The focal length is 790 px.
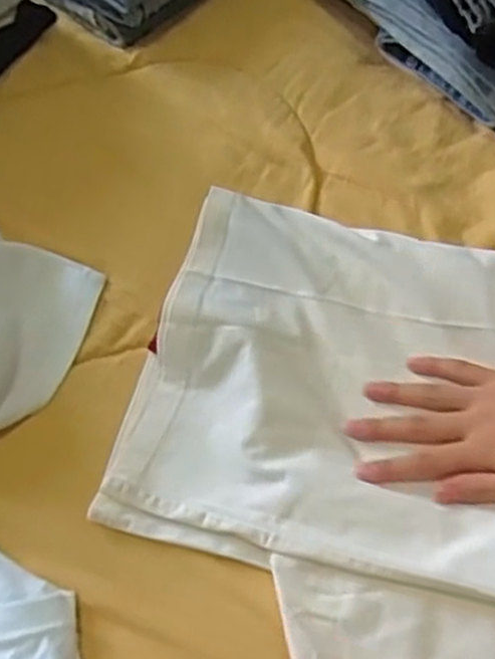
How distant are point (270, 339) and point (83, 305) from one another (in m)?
0.14

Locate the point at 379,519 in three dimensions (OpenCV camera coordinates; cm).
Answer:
(8.0, 11.5, 47.7)

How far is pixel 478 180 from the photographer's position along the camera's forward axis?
1.925ft

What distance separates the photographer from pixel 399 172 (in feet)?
1.96

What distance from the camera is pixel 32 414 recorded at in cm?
55.9

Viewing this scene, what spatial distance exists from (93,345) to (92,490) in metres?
0.11

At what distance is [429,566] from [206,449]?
15.9cm

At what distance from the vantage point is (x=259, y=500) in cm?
49.5

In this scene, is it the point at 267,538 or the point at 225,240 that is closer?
the point at 267,538

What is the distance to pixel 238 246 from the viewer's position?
576 millimetres

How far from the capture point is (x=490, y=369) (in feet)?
1.66

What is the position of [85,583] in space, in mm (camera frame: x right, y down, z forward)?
(-96, 154, 502)

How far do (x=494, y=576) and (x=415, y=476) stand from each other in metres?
0.08

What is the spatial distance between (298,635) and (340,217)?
1.006 feet

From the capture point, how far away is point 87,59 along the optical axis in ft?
2.35

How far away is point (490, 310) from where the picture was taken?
518mm

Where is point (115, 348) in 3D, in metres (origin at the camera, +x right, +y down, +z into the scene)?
(-0.091, 0.013, 0.579)

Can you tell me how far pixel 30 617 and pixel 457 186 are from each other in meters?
0.41

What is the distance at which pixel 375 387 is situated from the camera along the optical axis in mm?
518

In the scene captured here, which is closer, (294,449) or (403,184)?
(294,449)
